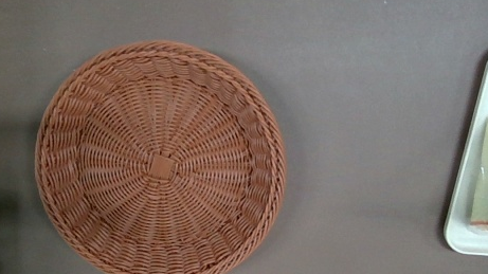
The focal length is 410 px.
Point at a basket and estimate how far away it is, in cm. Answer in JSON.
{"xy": [162, 152], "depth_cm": 50.7}
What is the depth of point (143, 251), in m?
0.544
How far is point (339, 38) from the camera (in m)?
0.474
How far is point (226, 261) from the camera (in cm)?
50.4
